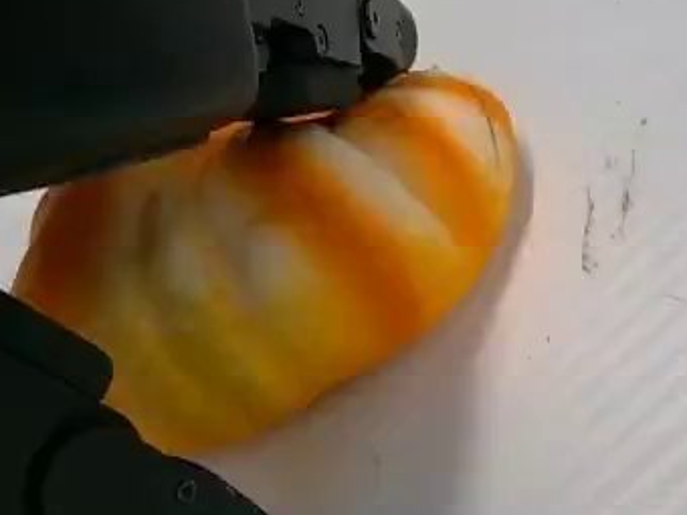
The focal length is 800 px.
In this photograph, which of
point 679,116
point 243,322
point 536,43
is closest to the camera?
point 243,322

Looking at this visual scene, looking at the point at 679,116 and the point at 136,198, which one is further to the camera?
the point at 679,116

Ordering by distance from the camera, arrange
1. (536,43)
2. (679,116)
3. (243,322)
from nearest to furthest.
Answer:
(243,322) < (679,116) < (536,43)

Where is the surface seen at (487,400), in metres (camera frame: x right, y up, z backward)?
(0.026, -0.026, -0.145)

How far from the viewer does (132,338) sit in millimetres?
140

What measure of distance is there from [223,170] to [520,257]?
0.06 m

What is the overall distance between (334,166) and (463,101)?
0.108ft

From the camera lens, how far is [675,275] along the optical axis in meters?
0.14

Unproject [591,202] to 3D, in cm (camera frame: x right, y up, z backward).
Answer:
(4.9, 1.1, -16.4)

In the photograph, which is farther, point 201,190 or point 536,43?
point 536,43

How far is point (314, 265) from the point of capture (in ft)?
0.45

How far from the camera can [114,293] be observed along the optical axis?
140 millimetres

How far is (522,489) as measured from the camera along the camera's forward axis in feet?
0.43

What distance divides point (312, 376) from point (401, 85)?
0.06m

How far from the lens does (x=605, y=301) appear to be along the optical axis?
14.8 centimetres

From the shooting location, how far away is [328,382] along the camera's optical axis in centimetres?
14.9

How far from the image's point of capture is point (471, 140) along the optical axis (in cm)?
15.5

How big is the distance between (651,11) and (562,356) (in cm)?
9.3

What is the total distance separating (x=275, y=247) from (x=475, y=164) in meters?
0.04

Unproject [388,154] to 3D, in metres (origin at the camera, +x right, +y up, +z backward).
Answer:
(0.008, 0.018, -0.147)

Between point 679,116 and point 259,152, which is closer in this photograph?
point 259,152

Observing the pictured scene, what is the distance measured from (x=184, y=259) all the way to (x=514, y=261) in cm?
6.6

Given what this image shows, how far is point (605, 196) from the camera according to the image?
0.535 feet
